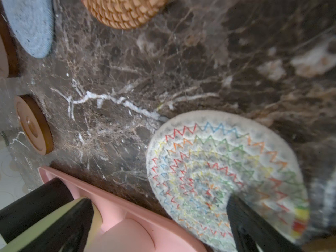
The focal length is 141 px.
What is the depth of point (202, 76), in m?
0.086
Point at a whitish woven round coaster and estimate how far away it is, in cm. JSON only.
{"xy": [220, 170], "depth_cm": 9.1}
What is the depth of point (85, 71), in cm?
14.2
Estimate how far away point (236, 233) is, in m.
0.086
